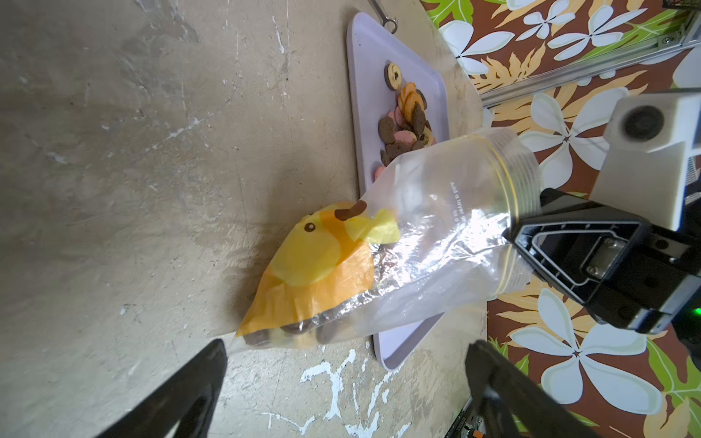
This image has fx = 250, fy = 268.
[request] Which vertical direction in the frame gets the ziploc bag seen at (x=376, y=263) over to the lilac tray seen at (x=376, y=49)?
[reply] up
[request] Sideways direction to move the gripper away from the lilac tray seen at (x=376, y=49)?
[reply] left
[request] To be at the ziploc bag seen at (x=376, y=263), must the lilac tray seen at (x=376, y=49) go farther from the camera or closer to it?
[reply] closer
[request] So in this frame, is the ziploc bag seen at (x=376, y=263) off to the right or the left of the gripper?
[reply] right
